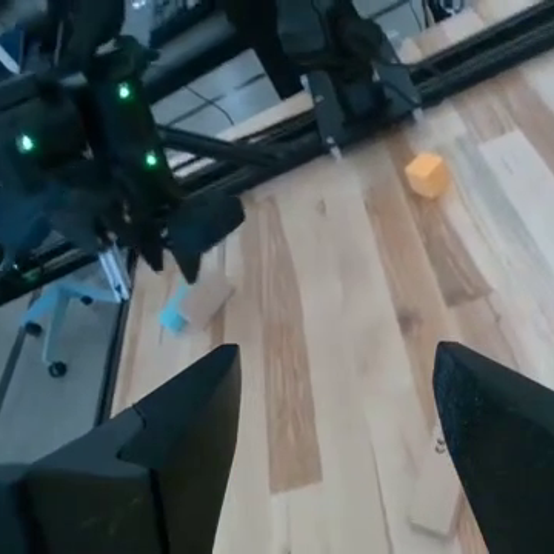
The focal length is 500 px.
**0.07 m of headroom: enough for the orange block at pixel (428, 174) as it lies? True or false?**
True.

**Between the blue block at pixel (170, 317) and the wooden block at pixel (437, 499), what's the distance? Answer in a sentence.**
The estimated distance from the wooden block at pixel (437, 499) to the blue block at pixel (170, 317) is 0.346 m.

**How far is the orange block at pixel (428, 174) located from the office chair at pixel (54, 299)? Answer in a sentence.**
The office chair at pixel (54, 299) lies at a distance from the orange block at pixel (428, 174) of about 2.154 m.

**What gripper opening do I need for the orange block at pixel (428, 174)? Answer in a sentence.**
The orange block at pixel (428, 174) is approximately 0.044 m in width.

